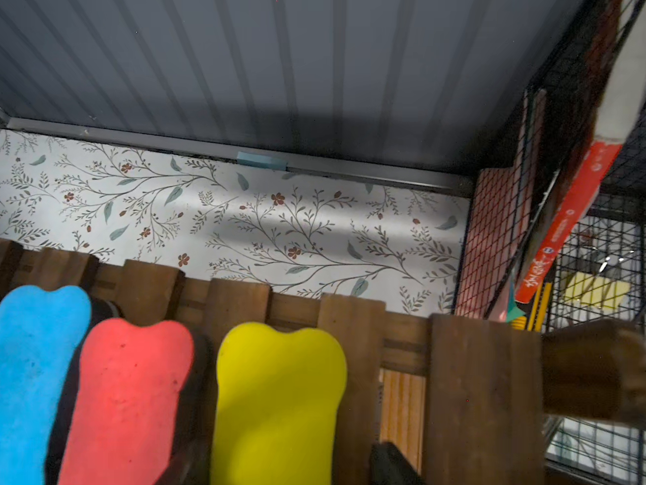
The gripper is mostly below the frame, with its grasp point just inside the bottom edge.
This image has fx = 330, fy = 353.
### what correction lines the end effector up with the yellow eraser at (274,415)? horizontal and vertical
Use a full sentence.
For the TCP to aim directly at the yellow eraser at (274,415), the required in-plane correction is 6 millimetres left and 15 millimetres up.

### Tell me the distance from the camera to the yellow eraser at (274,415). Use a full sentence.
Along the camera's viewing axis, the yellow eraser at (274,415) is 90 millimetres out.

